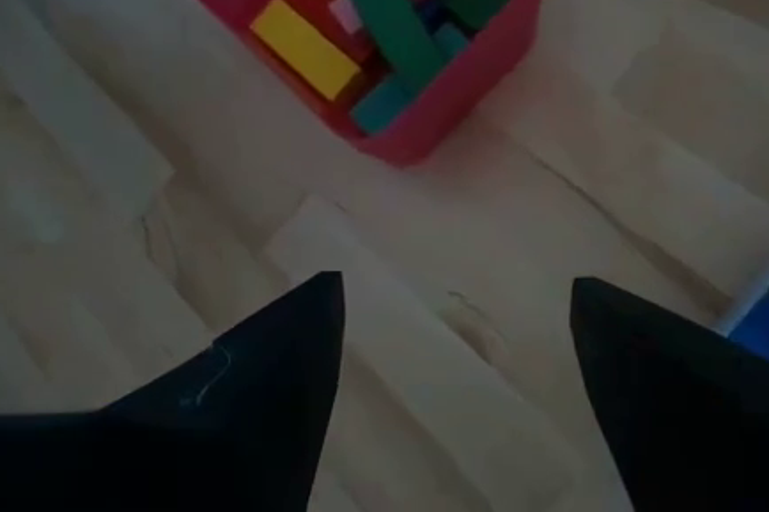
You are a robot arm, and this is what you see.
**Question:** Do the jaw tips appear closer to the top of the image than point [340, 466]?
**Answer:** Yes.

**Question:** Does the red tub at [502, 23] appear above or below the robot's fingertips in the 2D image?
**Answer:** In the 2D image, the red tub at [502, 23] is above the robot's fingertips.

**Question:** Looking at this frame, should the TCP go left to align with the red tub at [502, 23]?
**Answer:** no

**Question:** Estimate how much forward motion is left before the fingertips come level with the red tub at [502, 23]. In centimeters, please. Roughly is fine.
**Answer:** About 16 centimeters, forward only.

